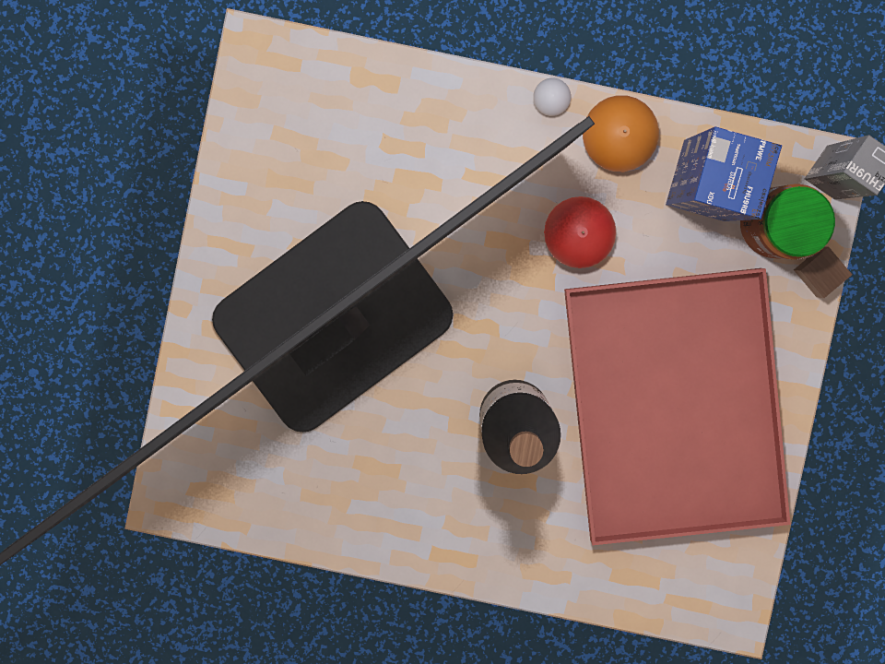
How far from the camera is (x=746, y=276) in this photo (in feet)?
5.84

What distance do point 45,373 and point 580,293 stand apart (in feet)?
3.85

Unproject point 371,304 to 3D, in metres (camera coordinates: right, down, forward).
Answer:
(-0.076, -0.029, 1.777)

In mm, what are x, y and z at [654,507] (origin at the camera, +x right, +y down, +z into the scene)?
(229, 189, 1793)

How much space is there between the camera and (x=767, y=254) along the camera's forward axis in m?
1.72

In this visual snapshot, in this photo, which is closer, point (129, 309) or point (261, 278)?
point (261, 278)

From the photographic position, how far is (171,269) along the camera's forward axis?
2640 mm

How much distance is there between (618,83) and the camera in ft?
8.59

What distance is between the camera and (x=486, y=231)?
1781mm

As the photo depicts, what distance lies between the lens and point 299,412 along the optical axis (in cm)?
178.4

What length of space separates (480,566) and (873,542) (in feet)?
3.52

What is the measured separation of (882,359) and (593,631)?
631 mm

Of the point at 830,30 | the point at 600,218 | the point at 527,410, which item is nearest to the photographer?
the point at 527,410

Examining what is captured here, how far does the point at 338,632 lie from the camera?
105.13 inches

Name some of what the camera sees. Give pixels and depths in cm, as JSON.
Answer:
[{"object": "ball", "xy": [551, 97], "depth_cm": 173.3}, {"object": "jar", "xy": [791, 223], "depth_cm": 164.3}]

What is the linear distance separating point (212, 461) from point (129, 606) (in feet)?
3.14

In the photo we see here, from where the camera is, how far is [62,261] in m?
2.64

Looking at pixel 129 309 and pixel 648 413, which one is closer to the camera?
pixel 648 413
